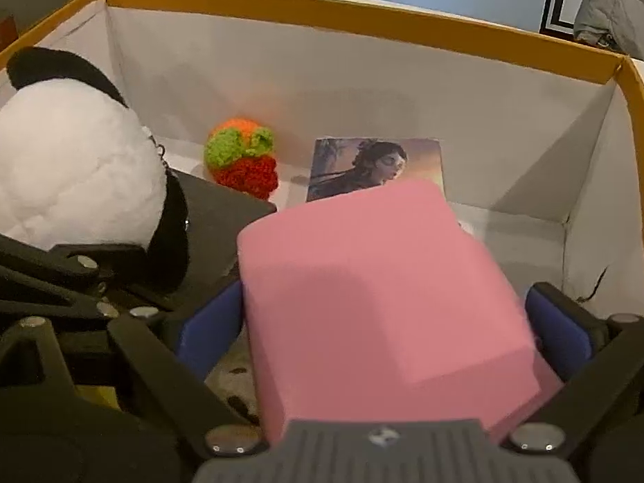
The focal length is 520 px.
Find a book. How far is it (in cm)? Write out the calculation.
Position in the image: (343, 165)
Endpoints: (310, 170), (441, 162)
Apparent size = sqrt((441 - 310)^2 + (170 - 162)^2) = 131 px
Physical size ≈ 5.6 cm
Depth = focal length * physical size / apparent size = 520 * 5.6 / 131 = 22.2 cm
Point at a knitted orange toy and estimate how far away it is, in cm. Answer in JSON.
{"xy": [239, 159], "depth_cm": 27.0}
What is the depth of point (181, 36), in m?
0.26
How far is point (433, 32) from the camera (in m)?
0.23
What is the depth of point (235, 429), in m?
0.06
